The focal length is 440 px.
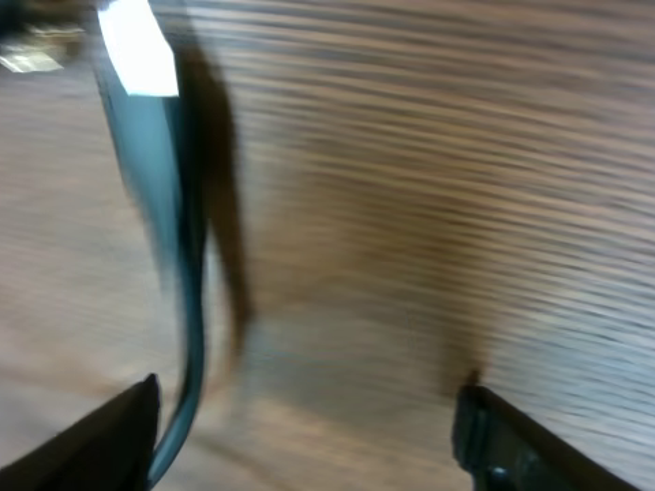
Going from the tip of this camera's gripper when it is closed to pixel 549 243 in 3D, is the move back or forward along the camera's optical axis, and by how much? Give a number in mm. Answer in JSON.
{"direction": "back", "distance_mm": 18}

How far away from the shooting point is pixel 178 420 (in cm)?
12.6

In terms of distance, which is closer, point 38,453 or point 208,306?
point 38,453

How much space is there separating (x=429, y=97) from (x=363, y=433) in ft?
0.275

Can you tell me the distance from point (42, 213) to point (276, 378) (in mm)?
67

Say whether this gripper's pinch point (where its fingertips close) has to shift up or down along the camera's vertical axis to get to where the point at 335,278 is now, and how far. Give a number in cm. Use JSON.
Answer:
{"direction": "up", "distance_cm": 2.8}

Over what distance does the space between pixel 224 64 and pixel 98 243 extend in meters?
0.053

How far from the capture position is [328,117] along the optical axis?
0.241ft

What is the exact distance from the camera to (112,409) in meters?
0.076

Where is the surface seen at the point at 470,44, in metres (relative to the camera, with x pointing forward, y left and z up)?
(0.064, -0.020, 0.029)

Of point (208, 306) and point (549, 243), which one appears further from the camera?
point (208, 306)

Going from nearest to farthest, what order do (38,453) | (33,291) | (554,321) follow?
(38,453), (554,321), (33,291)

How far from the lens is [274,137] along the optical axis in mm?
77

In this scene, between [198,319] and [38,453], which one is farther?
[198,319]

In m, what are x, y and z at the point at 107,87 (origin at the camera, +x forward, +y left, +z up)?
(0.078, 0.040, 0.029)

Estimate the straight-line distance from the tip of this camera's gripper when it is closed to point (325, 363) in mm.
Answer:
11

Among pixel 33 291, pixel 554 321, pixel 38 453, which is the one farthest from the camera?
pixel 33 291

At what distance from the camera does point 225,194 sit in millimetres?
86

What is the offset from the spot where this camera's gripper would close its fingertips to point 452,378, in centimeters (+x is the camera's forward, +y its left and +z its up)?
(0.2, -3.0, 0.6)

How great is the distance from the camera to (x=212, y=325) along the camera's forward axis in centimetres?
10.5

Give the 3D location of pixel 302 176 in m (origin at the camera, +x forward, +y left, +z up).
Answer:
(0.080, 0.005, 0.012)

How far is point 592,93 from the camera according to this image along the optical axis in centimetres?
6.4

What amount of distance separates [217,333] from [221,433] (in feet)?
0.130

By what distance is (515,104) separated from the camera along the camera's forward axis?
66 millimetres

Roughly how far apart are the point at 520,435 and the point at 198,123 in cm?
7.6

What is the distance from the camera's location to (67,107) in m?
0.083

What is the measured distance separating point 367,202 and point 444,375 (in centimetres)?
4.4
